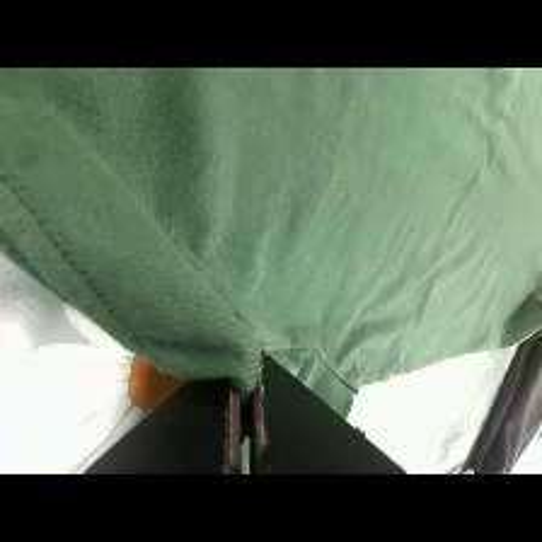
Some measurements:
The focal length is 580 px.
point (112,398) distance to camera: 20.5 cm
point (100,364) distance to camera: 19.5 cm
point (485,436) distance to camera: 72.2 cm
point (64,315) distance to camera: 17.5 cm
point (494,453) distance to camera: 73.3 cm
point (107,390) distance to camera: 20.2 cm
